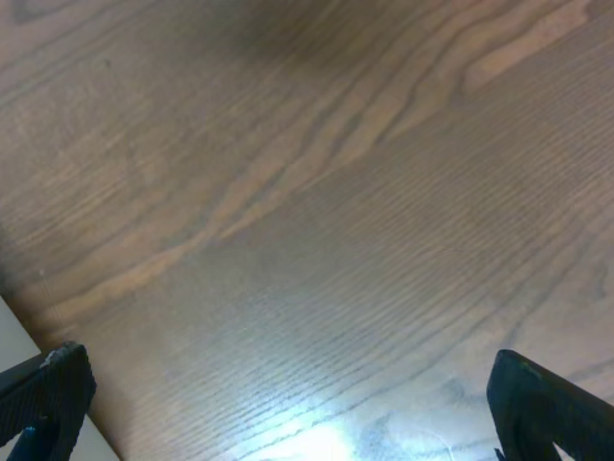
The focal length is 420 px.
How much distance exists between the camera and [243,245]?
0.329m

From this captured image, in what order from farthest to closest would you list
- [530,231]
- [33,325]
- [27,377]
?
[33,325]
[530,231]
[27,377]

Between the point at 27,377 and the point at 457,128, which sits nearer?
the point at 27,377

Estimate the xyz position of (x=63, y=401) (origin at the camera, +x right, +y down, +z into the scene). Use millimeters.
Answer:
(-52, 36, 85)

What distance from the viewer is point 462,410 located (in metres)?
0.319

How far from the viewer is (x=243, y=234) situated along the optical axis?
1.078 ft

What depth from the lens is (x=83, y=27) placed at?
13.22 inches

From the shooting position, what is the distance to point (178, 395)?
331 millimetres

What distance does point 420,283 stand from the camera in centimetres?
32.1

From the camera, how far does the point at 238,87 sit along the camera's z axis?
0.329 m

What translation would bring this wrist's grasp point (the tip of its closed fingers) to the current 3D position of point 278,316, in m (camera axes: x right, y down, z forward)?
(-0.018, 0.034, 0.232)

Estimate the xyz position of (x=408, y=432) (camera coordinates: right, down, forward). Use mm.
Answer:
(77, 154, 321)

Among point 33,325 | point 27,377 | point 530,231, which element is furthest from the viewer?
point 33,325

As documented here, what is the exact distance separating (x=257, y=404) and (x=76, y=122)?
0.276m

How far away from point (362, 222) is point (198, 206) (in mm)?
131

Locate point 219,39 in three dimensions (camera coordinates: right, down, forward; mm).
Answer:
(-71, -154, 330)

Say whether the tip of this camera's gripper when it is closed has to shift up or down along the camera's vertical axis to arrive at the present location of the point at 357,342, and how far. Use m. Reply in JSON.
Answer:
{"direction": "down", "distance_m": 0.052}

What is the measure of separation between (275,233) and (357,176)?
7.8 cm

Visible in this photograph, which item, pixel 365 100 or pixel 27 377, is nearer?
pixel 27 377

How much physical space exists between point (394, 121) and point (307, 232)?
109mm

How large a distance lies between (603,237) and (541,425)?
295mm

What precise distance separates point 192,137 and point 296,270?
0.136 m

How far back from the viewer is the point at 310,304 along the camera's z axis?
32.6 cm

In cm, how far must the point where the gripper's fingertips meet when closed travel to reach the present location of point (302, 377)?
24.5

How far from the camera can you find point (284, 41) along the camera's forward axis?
327 mm

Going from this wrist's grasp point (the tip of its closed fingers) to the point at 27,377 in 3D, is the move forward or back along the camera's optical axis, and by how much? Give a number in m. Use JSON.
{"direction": "back", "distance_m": 0.019}
